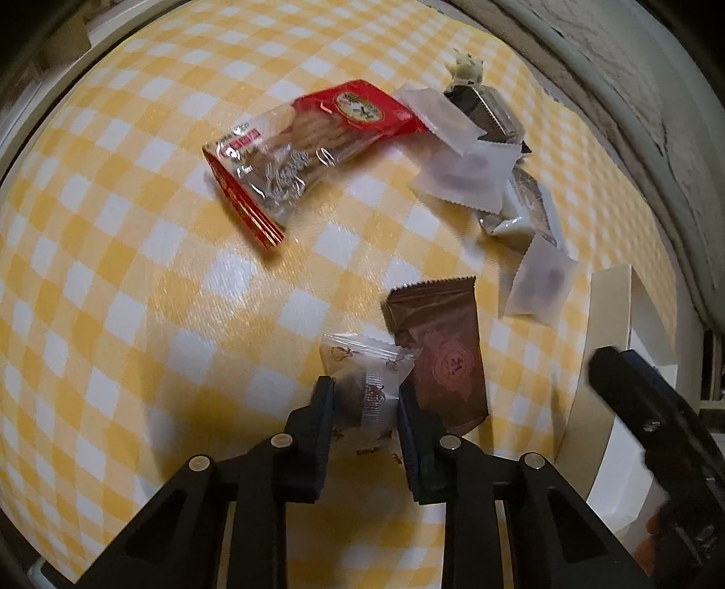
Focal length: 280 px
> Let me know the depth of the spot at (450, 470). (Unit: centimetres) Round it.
Close to 7 centimetres.
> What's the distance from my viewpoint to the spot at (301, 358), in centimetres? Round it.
About 13 centimetres from the camera.
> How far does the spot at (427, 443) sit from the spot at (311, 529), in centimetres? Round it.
About 10 centimetres, straight-line.
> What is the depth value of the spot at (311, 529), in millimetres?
Roughly 126 millimetres.
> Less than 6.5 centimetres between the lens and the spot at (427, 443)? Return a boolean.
False
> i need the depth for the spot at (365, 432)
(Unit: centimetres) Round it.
The spot at (365, 432) sits about 12 centimetres away.
